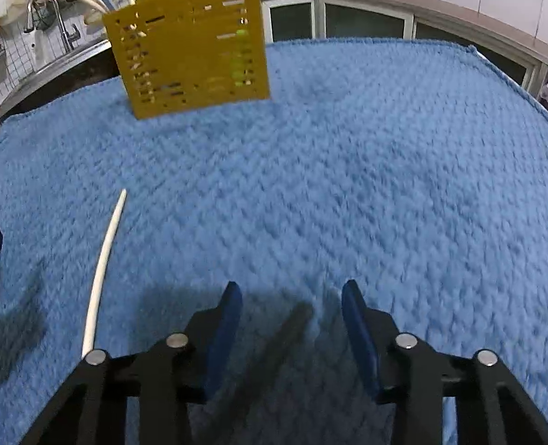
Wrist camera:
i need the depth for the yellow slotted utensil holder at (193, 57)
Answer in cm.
approx. 22.9 cm
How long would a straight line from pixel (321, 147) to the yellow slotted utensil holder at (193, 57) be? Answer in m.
approx. 0.151 m
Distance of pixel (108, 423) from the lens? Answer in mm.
approx. 49 mm
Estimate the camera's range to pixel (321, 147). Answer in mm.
approx. 212 mm
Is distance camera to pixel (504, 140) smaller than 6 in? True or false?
false
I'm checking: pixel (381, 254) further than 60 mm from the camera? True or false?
true
